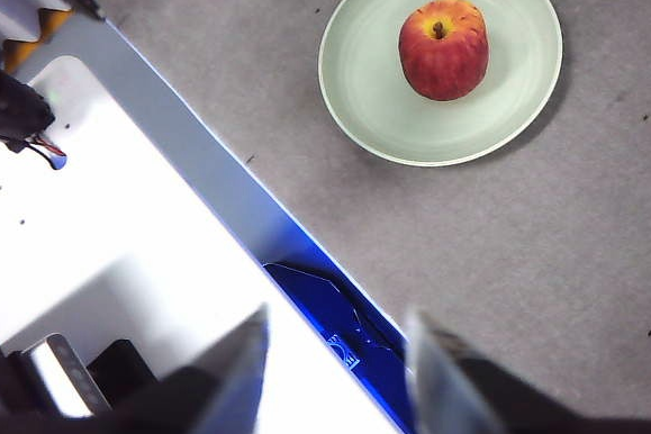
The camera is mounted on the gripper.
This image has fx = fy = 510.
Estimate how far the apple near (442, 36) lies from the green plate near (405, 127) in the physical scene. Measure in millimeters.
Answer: 85 mm
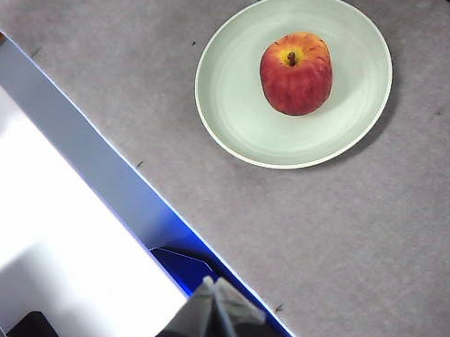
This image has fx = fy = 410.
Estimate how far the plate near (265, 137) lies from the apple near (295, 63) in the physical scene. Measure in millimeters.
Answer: 85 mm
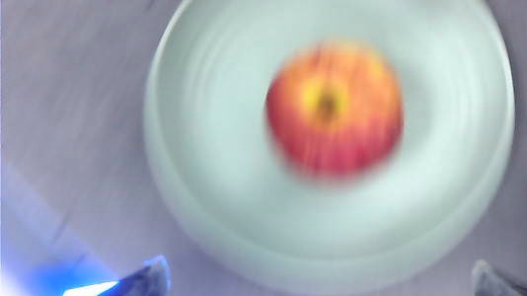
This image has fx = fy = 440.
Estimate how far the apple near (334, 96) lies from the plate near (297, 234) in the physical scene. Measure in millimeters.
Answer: 101 mm
